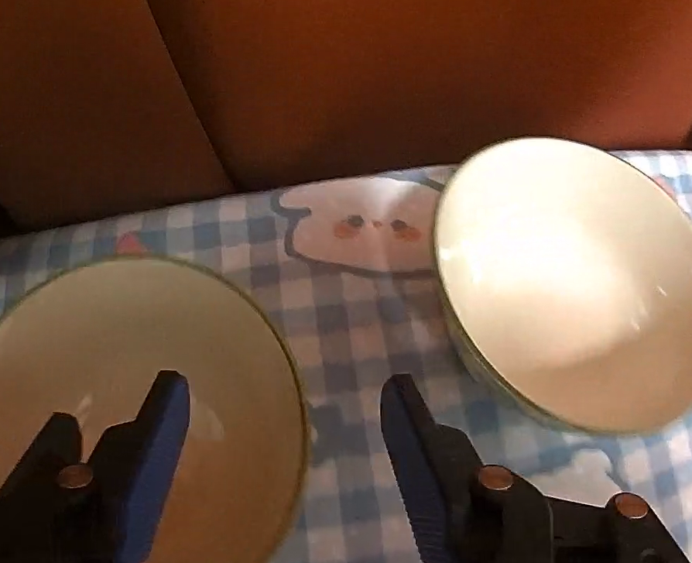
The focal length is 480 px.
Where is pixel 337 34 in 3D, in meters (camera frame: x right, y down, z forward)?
(-0.001, -0.106, 0.185)

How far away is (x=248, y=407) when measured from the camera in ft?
0.49

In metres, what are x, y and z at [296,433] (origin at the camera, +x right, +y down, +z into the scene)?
(-0.013, 0.042, 0.127)

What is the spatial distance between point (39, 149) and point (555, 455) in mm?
273

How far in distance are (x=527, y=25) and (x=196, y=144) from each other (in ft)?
0.57

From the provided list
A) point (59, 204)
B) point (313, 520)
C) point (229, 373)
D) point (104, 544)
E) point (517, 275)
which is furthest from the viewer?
point (59, 204)

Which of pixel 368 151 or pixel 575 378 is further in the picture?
pixel 368 151

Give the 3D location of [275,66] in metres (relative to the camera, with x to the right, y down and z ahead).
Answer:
(-0.029, -0.095, 0.194)

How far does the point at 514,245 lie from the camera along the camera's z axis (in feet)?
0.64

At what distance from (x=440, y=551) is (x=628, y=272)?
0.570 feet

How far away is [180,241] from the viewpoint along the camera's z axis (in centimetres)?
24.3

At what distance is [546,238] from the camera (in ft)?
0.66

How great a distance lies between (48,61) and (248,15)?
0.08m

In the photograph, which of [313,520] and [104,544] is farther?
[313,520]

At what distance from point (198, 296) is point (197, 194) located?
12.0 centimetres

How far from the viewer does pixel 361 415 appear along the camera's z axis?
0.20 meters

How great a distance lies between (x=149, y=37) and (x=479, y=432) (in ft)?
0.70

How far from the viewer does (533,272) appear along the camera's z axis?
7.95 inches

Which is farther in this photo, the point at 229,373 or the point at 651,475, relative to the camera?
the point at 651,475

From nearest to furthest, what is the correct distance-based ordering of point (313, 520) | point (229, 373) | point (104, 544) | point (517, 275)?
point (104, 544), point (229, 373), point (313, 520), point (517, 275)

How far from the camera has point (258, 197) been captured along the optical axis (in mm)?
257

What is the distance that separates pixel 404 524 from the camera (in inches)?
6.88

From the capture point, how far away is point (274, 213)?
0.830 feet
